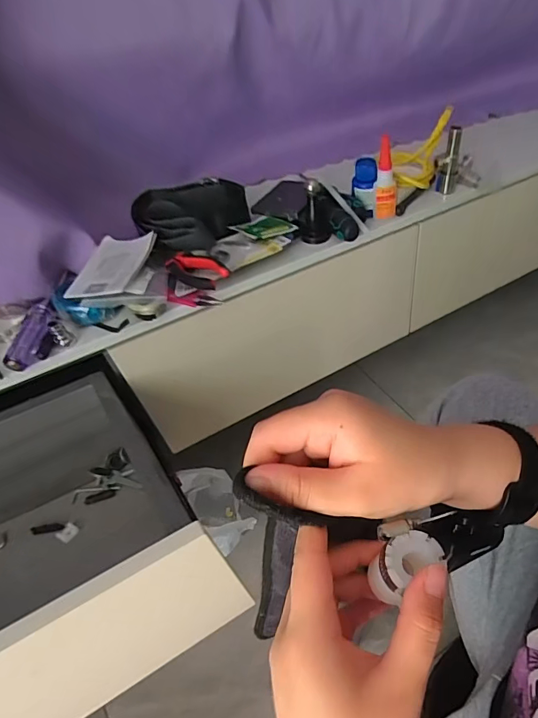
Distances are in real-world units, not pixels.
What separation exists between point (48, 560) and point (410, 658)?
0.562 meters

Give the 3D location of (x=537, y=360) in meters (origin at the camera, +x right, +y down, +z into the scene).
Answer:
(0.737, 0.010, 1.055)

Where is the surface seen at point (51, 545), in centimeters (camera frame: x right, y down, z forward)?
(-27.4, 25.7, 58.8)

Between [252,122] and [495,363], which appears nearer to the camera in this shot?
[252,122]

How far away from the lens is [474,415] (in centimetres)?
47.9

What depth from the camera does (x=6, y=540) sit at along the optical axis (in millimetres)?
611

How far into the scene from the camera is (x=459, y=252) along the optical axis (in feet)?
2.585

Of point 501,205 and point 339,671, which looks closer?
point 339,671

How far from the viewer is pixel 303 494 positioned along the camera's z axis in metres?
0.188

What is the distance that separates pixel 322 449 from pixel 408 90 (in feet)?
2.985

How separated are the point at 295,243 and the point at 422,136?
0.551m

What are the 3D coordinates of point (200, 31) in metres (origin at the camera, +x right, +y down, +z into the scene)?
(-0.069, -0.420, 0.732)

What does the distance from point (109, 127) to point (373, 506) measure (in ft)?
2.316

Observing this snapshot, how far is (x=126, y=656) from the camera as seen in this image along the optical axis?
0.473 meters

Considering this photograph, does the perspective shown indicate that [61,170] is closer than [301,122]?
Yes

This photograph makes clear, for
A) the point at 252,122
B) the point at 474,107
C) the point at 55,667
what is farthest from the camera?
the point at 474,107

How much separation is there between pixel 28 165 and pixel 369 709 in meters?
0.694

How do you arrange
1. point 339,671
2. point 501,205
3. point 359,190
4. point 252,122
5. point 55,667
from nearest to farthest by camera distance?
point 339,671 → point 55,667 → point 359,190 → point 501,205 → point 252,122

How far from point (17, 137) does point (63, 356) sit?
0.274 metres

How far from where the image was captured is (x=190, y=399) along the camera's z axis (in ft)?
2.275

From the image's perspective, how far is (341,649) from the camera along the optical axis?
0.492 ft

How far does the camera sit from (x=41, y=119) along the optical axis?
0.690 metres

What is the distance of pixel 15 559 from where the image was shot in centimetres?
58.4
